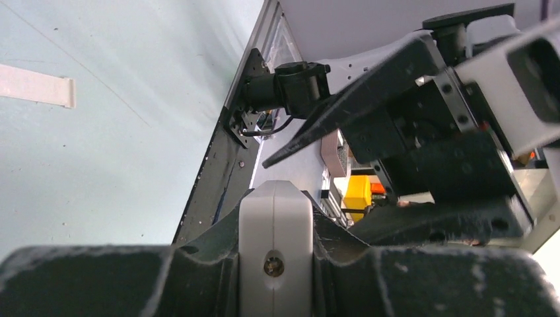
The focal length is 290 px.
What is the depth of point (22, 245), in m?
0.22
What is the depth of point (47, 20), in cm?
23.9
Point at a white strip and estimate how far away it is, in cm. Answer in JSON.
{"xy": [26, 85], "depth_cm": 22.2}
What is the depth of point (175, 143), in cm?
36.3
